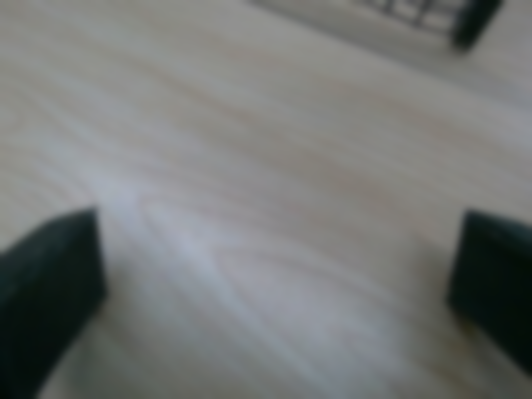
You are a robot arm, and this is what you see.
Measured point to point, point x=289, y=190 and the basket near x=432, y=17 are 10 centimetres apart.
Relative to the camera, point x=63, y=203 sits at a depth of 11 centimetres.
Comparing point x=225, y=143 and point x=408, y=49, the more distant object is point x=408, y=49.
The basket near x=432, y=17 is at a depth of 15 centimetres.
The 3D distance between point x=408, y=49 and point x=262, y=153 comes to 7 centimetres.
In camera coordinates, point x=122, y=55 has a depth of 13 centimetres.
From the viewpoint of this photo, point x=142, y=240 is 10 centimetres away.
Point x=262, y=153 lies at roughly 12 centimetres from the camera.
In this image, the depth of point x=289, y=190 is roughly 11 centimetres.
